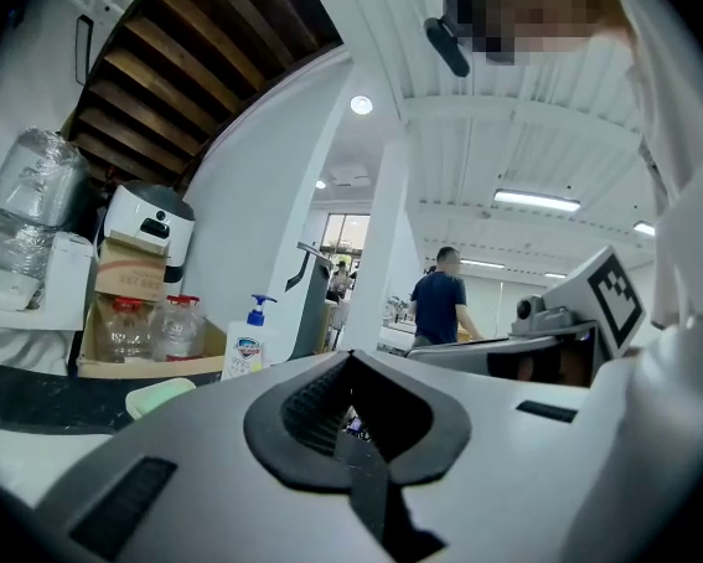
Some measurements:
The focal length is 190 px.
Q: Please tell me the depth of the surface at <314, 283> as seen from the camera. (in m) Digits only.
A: 1.36
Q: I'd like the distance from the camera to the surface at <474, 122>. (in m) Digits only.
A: 1.27
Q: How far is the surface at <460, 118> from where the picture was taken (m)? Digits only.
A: 1.29
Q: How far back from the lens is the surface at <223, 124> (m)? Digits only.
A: 1.07
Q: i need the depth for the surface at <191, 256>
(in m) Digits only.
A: 1.08
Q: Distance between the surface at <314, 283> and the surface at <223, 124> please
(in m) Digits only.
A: 1.56
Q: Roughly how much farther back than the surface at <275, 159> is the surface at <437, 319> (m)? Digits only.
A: 0.55
